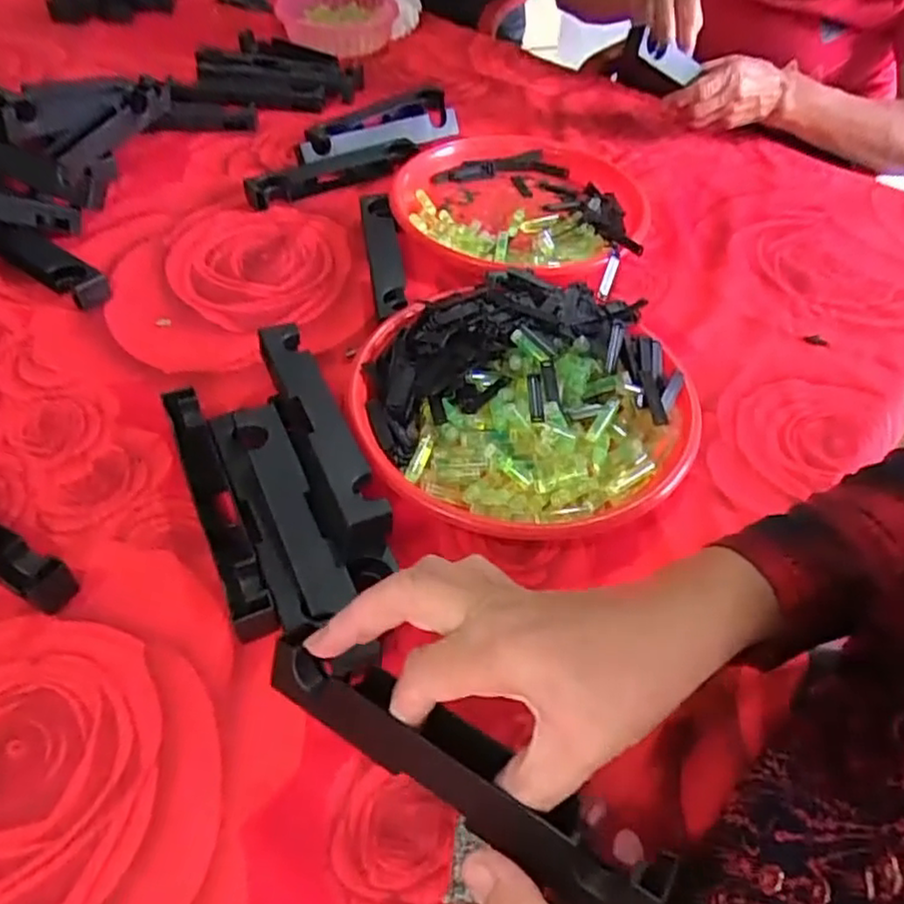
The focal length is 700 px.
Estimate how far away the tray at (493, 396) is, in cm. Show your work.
Opposite edges: (346, 404), (699, 404)
True size ≈ 26.4 cm
Size in pixels = 699 − 346 = 353 px
Depth = focal length × true size / size in pixels = 700 × 26.4 / 353 = 52.4 cm
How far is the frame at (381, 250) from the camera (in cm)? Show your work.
Opposite edges: (374, 194), (392, 314)
True size ≈ 11.3 cm
Size in pixels = √((392 − 374)² + (314 − 194)²) = 121 px
Depth = focal length × true size / size in pixels = 700 × 11.3 / 121 = 65.4 cm
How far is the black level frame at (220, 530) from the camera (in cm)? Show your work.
Opposite edges: (178, 390), (260, 637)
True size ≈ 17.1 cm
Size in pixels = √((260 − 178)² + (637 − 390)²) = 260 px
Depth = focal length × true size / size in pixels = 700 × 17.1 / 260 = 46.0 cm
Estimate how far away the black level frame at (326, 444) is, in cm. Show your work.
Opposite edges: (268, 327), (386, 564)
True size ≈ 17.8 cm
Size in pixels = √((386 − 268)² + (564 − 327)²) = 265 px
Depth = focal length × true size / size in pixels = 700 × 17.8 / 265 = 47.0 cm
